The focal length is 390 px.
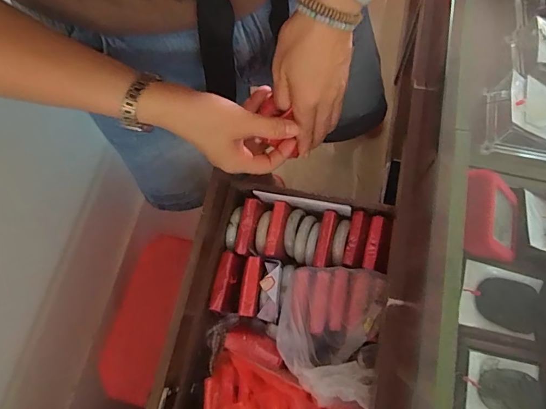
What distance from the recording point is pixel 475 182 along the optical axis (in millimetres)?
299

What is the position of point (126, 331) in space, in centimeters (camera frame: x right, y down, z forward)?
(-24.5, 21.3, 70.3)

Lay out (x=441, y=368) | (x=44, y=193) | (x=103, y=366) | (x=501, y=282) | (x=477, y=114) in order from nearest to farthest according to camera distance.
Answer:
(x=441, y=368) → (x=501, y=282) → (x=477, y=114) → (x=44, y=193) → (x=103, y=366)

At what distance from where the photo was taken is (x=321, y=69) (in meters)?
0.346

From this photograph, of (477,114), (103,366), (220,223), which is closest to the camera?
(477,114)

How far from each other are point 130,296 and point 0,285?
0.200 meters

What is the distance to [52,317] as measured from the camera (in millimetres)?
669

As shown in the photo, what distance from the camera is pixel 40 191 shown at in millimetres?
616

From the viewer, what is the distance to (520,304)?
32.6cm

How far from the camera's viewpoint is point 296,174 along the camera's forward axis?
4.064 feet

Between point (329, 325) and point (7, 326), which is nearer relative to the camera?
point (329, 325)

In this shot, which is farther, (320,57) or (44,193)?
(44,193)

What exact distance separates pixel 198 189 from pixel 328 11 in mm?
450

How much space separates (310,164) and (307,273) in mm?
774

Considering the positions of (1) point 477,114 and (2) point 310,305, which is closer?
(1) point 477,114

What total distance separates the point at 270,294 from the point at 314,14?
34.7 centimetres

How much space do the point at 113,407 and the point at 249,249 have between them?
0.575 metres

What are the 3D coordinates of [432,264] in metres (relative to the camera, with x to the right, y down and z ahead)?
(0.119, 0.044, 0.281)

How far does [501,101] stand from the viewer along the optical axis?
14.72 inches

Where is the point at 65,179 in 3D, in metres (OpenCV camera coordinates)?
(-0.326, -0.043, 0.647)

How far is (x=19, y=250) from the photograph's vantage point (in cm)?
59.8

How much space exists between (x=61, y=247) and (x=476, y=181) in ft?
2.045

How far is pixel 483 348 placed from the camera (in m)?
0.319
